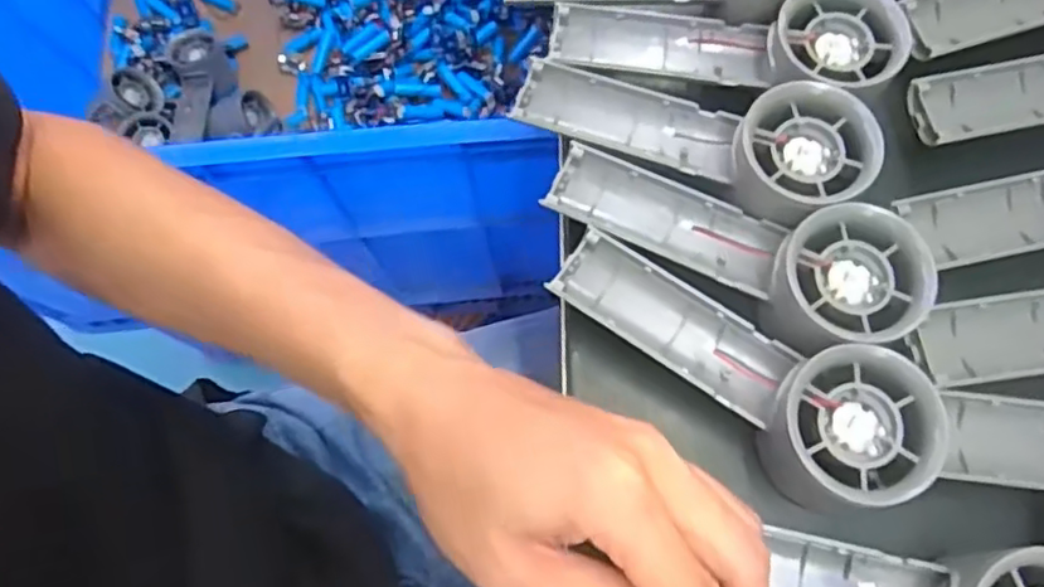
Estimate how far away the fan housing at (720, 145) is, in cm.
33.8
